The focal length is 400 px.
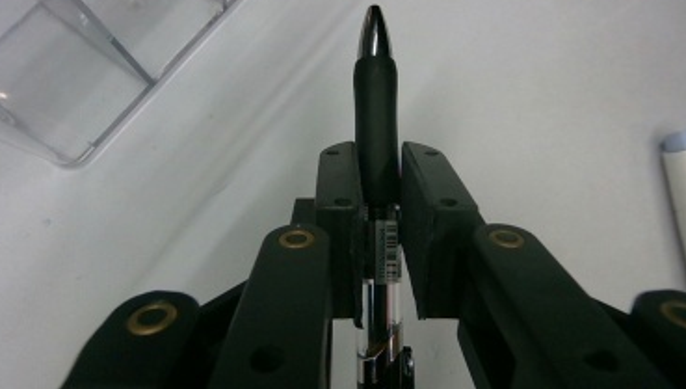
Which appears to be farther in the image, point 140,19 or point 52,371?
point 140,19

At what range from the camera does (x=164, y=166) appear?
0.488 ft

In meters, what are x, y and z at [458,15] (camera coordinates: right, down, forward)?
(0.047, -0.073, 0.163)

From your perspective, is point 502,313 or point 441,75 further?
point 441,75

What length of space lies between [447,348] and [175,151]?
119mm

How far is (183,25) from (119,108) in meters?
0.040

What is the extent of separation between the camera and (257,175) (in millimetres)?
148

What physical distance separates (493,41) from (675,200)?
89 millimetres

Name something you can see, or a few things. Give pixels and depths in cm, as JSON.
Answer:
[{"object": "black pen", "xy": [376, 112], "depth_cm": 9.7}]

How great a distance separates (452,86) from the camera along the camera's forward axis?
15.7 cm

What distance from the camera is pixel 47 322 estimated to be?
0.137 m

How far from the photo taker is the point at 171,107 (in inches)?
6.05

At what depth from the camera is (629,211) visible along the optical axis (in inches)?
5.75

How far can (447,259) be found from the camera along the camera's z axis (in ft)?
0.266

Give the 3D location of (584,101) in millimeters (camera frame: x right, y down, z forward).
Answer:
(95, -36, 156)

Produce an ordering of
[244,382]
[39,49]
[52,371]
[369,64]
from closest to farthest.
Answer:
[244,382] < [369,64] < [52,371] < [39,49]

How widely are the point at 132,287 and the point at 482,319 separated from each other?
11.8 centimetres

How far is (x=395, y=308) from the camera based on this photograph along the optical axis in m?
0.093
